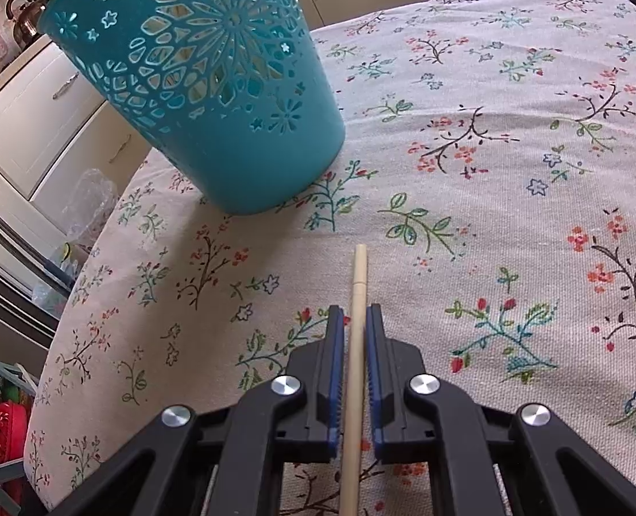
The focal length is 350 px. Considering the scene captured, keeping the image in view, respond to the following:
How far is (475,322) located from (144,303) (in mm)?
187

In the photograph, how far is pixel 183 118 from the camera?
0.143 metres

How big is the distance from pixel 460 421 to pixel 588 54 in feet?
0.786

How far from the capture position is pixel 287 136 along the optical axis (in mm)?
170

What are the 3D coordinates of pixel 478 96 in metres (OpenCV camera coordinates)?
(0.092, -0.094, 0.175)

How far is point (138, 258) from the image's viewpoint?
23.5 cm

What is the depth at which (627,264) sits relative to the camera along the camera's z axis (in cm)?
9.2

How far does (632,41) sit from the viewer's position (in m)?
0.136

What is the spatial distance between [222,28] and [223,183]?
0.084m

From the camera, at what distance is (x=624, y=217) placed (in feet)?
0.327

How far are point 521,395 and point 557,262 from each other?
0.052m

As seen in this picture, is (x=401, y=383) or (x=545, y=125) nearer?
(x=401, y=383)

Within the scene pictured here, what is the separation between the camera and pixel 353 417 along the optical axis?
0.359ft

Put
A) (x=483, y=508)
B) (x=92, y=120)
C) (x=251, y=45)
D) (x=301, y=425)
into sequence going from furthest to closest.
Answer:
(x=92, y=120) > (x=251, y=45) > (x=301, y=425) > (x=483, y=508)

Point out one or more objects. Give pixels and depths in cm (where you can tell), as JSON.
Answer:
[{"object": "single chopstick", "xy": [357, 306]}, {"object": "teal basket", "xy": [197, 71], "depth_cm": 12.6}, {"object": "flowered tablecloth", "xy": [557, 168], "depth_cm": 12.7}]

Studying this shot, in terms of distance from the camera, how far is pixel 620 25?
0.149 metres

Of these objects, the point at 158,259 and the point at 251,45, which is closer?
the point at 251,45

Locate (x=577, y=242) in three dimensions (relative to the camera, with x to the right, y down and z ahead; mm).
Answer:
(98, -4, 108)
